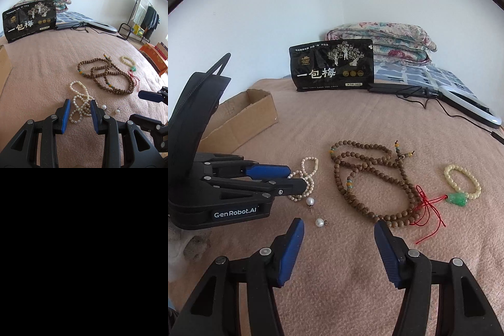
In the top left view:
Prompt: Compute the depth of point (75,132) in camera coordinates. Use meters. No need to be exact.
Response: Approximately 0.10 m.

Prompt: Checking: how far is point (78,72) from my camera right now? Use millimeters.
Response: Depth: 164 mm.

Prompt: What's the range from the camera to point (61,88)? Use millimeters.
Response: It's about 135 mm away.

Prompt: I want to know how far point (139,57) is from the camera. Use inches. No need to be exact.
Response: About 12 in.

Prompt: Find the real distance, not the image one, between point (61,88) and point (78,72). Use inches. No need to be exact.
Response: About 2 in, straight-line.

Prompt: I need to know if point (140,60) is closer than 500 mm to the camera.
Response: yes

